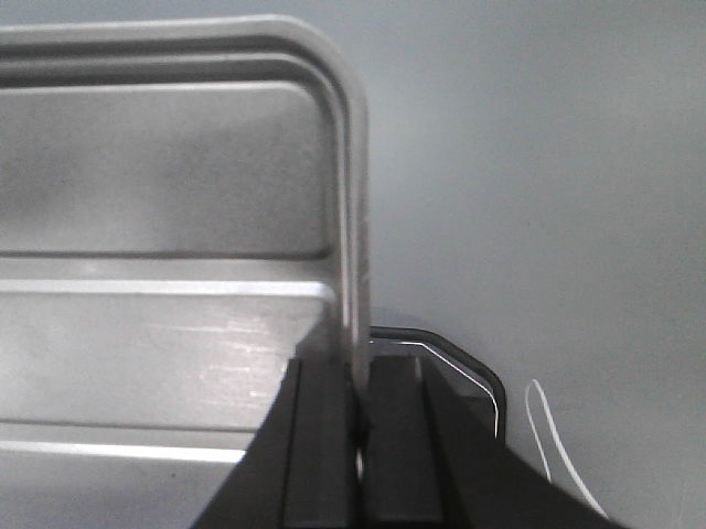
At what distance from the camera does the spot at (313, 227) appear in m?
About 0.130 m.
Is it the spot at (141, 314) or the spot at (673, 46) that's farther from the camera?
The spot at (673, 46).
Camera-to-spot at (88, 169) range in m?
About 0.127 m.
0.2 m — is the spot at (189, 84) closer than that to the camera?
Yes.
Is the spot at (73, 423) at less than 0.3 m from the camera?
Yes.
